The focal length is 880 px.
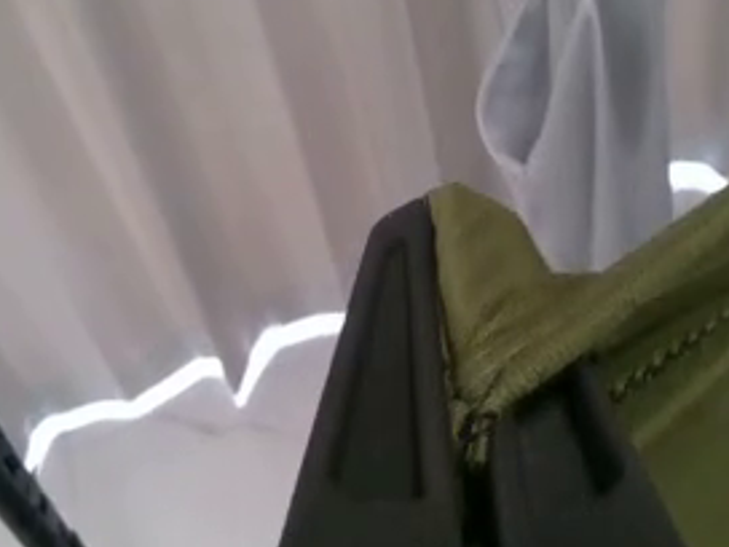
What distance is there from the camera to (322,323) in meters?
1.546

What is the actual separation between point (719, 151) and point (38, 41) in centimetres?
123.9

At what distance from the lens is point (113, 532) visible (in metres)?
1.329

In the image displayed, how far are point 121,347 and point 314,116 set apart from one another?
50.2 centimetres

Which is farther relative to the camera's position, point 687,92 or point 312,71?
point 687,92

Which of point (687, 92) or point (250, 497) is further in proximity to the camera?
point (687, 92)

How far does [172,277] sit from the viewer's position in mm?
1396

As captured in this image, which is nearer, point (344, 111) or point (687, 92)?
point (344, 111)

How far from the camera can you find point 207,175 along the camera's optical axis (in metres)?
1.321

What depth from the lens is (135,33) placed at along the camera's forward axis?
115.6cm

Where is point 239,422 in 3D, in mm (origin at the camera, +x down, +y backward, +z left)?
(244, -1442, 206)

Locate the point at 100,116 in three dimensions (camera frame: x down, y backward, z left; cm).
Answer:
(-21.9, -120.5, 36.8)

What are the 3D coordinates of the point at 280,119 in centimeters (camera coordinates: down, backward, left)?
(-23.2, -130.3, 12.7)

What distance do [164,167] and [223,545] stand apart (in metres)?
0.560

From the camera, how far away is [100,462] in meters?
1.432

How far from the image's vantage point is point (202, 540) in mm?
1289

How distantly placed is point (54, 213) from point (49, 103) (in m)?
0.175

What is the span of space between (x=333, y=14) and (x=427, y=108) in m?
0.227

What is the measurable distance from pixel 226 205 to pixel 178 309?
20.4cm

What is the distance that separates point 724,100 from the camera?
1593 millimetres

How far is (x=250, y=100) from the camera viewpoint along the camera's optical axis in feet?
4.168
